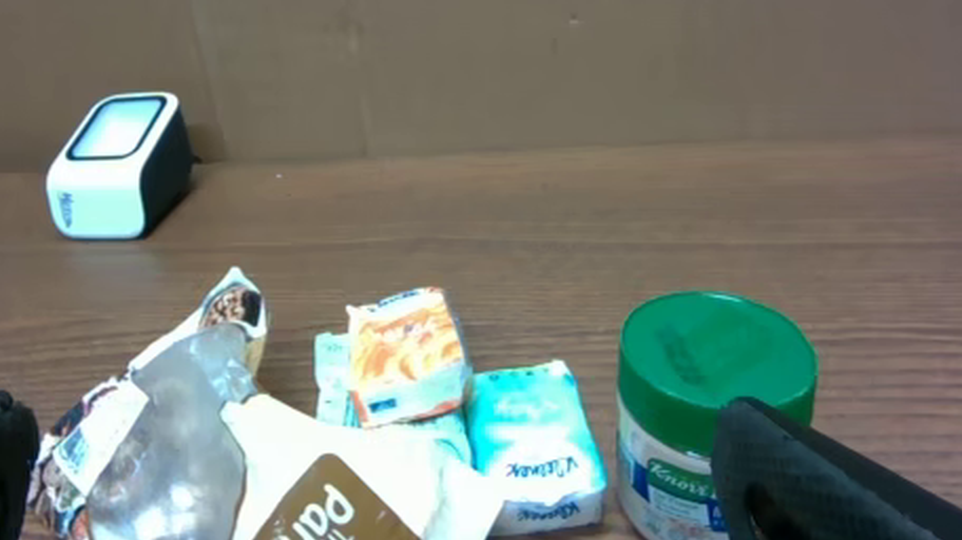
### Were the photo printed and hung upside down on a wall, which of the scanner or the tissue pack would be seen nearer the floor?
the scanner

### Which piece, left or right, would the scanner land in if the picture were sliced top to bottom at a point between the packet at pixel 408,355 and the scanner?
left

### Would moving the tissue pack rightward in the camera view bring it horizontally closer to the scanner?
no

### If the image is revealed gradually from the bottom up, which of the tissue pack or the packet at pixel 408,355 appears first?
the tissue pack

